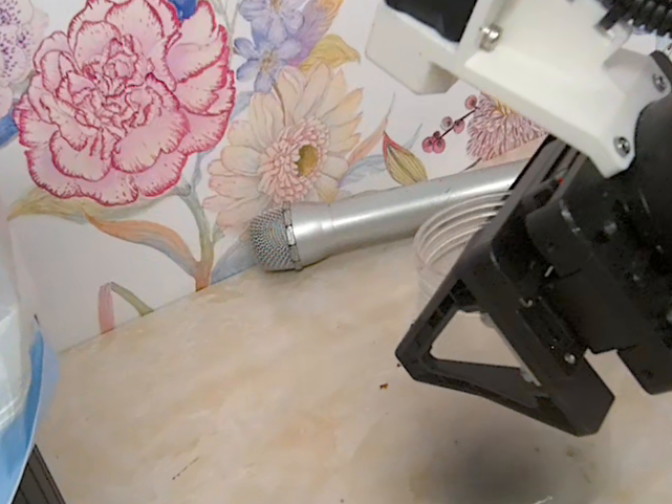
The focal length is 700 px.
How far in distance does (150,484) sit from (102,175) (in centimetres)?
21.3

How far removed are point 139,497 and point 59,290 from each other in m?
0.189

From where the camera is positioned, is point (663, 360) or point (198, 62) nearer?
point (663, 360)

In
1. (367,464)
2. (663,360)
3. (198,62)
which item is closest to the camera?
(663,360)

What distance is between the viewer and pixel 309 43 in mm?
514

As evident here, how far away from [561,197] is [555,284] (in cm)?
2.4

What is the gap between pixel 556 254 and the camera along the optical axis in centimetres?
21.8

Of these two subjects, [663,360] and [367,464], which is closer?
[663,360]

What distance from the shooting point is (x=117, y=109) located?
48.0 centimetres

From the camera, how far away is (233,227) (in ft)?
1.781

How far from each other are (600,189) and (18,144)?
15.13 inches

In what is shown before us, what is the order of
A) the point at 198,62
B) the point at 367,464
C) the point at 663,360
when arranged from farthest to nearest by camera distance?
the point at 198,62
the point at 367,464
the point at 663,360

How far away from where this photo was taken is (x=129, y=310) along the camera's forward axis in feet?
1.759

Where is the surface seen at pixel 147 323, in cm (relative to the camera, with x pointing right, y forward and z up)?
(-14.8, 53.0, -5.2)

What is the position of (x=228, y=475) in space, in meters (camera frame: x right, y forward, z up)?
(-0.062, 0.383, -0.117)

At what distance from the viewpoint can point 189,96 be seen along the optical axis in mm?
495

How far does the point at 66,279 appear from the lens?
20.04 inches

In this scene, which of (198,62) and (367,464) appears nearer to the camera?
(367,464)

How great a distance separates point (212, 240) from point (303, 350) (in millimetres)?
131

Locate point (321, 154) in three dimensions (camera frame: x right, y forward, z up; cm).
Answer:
(-1.5, 54.8, 6.8)

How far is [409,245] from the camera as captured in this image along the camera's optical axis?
0.528 metres

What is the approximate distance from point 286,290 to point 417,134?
0.521ft

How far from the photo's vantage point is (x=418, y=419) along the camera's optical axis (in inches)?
15.18
